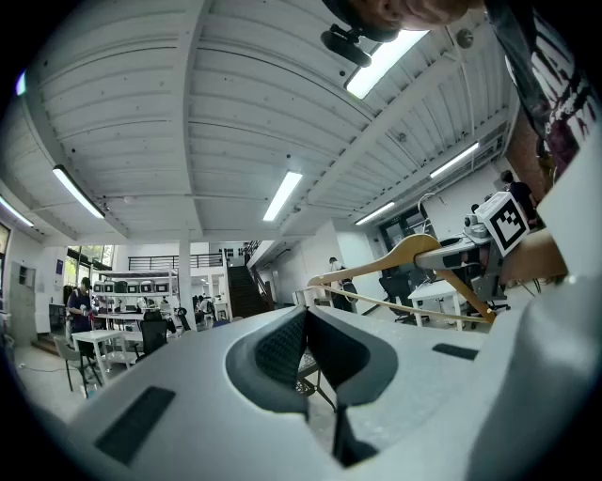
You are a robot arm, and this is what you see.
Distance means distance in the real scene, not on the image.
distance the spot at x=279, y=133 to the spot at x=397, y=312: 309 cm
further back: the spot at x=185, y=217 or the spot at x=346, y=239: the spot at x=346, y=239
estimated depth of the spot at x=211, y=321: 408 cm
